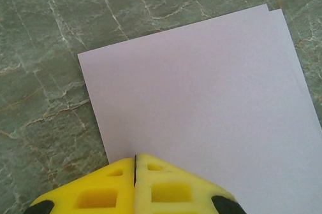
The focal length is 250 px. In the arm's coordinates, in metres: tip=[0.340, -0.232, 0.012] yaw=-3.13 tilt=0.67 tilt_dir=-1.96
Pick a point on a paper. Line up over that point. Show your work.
Paper: at (203, 95)
Going straight down, the gripper lands at: (138, 168)
Error right in the picture ≈ 0.028 m
Error up in the picture ≈ 0.028 m
Picture right, in the arm's axes = (cos(yaw), sin(yaw)) = (cos(-3.13), sin(-3.13)) = (-1.000, -0.012)
Picture up, in the arm's axes = (-sin(yaw), cos(yaw)) = (0.012, -1.000)
Move = error right * picture right + error up * picture up = 0.028 * (-1.000, -0.012) + 0.028 * (0.012, -1.000) = (-0.028, -0.028) m
Target = tip + move = (0.340, -0.232) + (-0.028, -0.028) = (0.312, -0.260) m
Length of the move = sqrt((-0.028)^2 + (-0.028)^2) = 0.040 m
Lined up already (within 0.02 m)? 0.040 >= 0.02, so no
